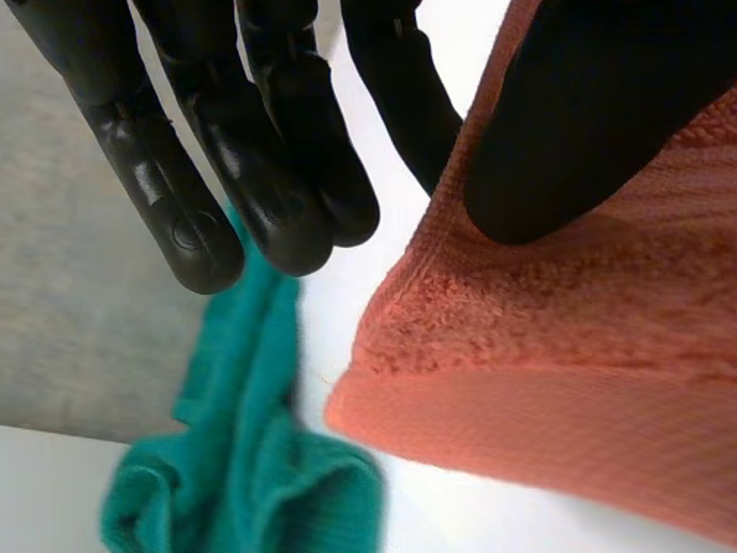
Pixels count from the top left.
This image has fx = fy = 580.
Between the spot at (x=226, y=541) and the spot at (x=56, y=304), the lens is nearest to the spot at (x=226, y=541).
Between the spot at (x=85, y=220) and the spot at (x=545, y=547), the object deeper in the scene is the spot at (x=85, y=220).
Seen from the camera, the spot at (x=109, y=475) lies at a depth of 21 inches.
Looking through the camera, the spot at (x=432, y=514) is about 9 inches away.
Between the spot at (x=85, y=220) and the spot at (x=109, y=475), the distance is 9 inches.
